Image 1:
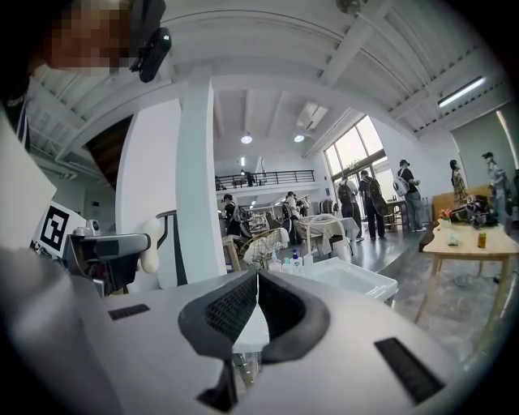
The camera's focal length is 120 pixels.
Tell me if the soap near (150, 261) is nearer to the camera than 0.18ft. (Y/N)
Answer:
N.
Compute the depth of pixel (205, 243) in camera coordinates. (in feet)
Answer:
2.1ft.
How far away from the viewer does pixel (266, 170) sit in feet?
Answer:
21.3ft.
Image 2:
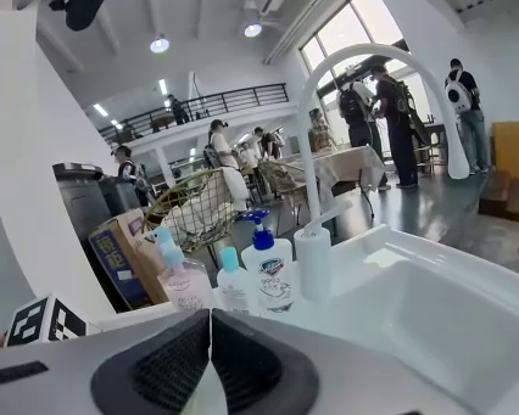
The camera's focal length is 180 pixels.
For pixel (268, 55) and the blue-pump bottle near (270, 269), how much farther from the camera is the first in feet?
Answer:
16.8ft.
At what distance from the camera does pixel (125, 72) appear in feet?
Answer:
12.5ft.
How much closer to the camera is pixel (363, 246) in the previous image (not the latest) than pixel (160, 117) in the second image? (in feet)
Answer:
9.1ft.
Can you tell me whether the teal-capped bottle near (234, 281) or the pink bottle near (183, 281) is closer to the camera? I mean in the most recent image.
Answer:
The pink bottle.
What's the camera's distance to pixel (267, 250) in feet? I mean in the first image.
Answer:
3.8ft.
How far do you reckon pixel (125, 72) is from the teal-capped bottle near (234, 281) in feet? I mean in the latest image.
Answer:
21.9ft.
